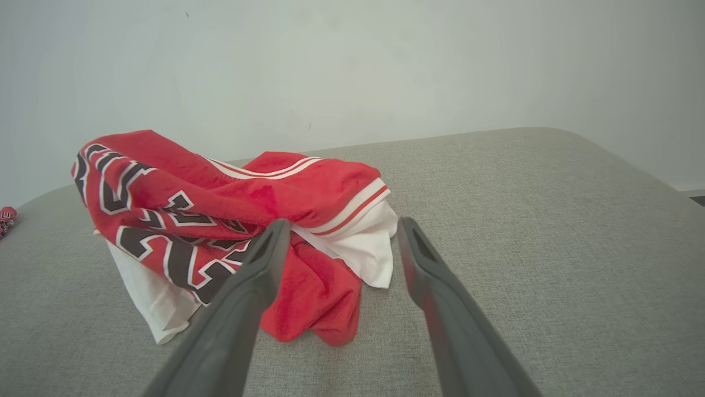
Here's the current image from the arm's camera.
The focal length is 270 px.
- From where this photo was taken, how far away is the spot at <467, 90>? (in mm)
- 549 mm.
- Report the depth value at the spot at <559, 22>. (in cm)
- 47.4 cm.
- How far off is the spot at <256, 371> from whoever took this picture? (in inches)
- 6.8 in.
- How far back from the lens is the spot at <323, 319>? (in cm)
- 17.9 cm.
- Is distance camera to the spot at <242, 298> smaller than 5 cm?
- No.
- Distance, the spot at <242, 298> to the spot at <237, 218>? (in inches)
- 5.2 in.
